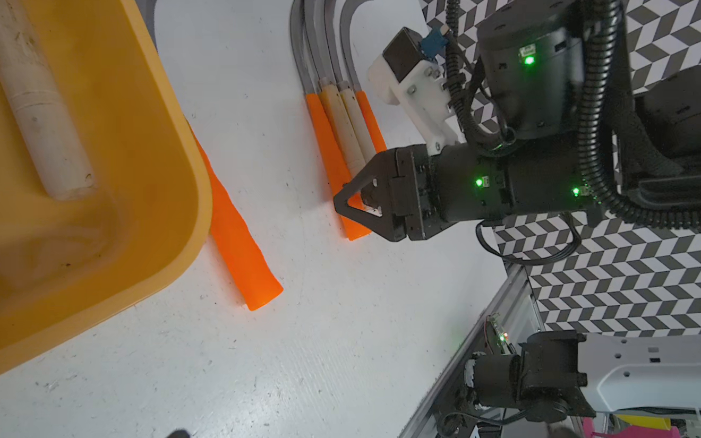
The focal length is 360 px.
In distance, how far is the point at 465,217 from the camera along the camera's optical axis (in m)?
0.275

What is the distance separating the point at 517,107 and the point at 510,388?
333 millimetres

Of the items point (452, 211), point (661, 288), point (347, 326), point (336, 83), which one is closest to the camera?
point (452, 211)

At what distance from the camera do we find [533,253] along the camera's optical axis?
0.672m

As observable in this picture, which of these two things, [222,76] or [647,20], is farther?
[647,20]

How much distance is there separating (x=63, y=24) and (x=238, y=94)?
123 millimetres

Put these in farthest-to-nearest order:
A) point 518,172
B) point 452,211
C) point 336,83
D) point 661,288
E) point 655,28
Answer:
point 661,288
point 655,28
point 336,83
point 452,211
point 518,172

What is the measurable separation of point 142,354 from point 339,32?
36.8cm

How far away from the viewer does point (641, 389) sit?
31.9cm

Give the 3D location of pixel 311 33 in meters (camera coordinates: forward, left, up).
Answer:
(0.377, 0.041, 0.181)

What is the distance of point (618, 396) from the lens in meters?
0.330

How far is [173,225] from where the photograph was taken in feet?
0.612

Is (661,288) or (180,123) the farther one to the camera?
(661,288)

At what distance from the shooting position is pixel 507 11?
0.199 meters

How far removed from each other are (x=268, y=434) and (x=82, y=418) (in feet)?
0.416

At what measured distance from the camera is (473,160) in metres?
0.255

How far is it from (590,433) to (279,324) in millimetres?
712

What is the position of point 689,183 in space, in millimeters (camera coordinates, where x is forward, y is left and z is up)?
(181, -167, 17)

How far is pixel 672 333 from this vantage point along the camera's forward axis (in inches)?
23.40

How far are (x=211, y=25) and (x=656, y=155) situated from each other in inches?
12.55

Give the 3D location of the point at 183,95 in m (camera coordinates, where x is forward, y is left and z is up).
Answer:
(0.267, 0.126, 0.086)

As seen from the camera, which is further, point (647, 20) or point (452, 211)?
point (647, 20)

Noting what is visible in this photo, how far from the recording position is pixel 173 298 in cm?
23.6
